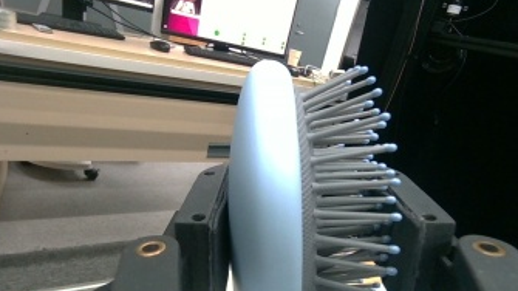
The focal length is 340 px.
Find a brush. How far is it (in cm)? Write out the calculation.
Location: (311, 201)
Endpoints: (229, 208), (391, 208)
Size in the image = 391 − 229 = 162 px
True size ≈ 4.2 cm
Distance = focal length × true size / size in the image = 340 × 4.2 / 162 = 8.8 cm
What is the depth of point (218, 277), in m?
0.081
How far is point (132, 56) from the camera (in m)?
1.128
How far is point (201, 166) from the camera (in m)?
2.167
